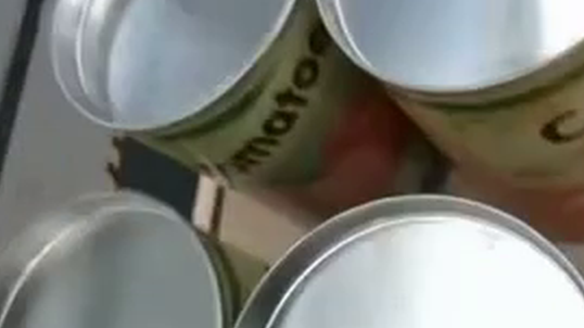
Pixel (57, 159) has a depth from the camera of 1.68m.
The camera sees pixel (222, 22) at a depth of 0.16m.
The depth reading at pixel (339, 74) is 0.16m.
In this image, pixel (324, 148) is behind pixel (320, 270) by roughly 0.05m.
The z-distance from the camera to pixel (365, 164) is 0.19m.
